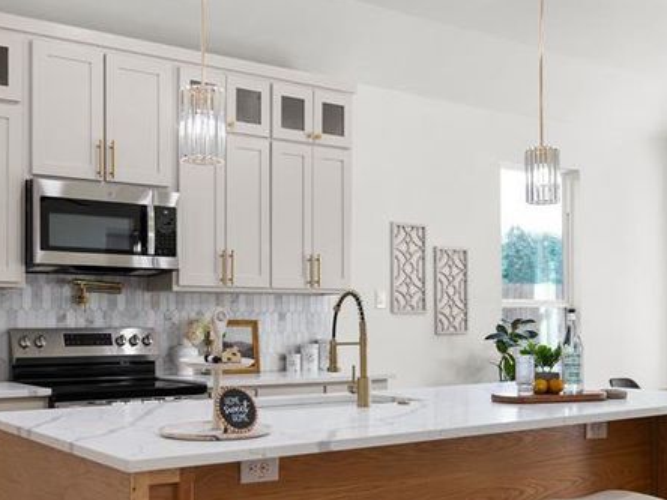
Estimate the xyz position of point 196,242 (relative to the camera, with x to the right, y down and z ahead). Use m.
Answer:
(-0.74, -0.04, 5.13)

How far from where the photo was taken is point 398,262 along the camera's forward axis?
6.38 m

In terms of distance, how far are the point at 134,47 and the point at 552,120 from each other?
12.1ft

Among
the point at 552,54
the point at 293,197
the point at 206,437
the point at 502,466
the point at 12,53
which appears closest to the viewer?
the point at 206,437

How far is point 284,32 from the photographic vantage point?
562 cm

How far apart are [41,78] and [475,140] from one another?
132 inches

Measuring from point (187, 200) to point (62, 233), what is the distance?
75 centimetres

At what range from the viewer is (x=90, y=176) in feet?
15.6

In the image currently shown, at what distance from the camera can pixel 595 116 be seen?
24.8 ft

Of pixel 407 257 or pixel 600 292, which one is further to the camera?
pixel 600 292

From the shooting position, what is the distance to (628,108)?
7.64m

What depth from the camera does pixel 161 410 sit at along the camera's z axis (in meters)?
3.09

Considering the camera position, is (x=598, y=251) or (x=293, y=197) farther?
(x=598, y=251)

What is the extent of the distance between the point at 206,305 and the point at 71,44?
5.41 feet

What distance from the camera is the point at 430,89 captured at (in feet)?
21.5

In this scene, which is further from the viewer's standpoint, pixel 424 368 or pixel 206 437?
pixel 424 368

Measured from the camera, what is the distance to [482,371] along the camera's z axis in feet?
22.4

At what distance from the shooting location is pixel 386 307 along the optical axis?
20.6 feet

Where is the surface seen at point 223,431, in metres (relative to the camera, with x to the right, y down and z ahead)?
(-0.28, 0.47, 2.42)

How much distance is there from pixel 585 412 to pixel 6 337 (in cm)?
303

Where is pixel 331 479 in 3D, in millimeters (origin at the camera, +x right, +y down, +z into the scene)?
(-7, 686, 2786)

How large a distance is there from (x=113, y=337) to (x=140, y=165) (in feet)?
3.08

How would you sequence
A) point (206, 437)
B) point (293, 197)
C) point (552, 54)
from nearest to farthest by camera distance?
point (206, 437), point (293, 197), point (552, 54)
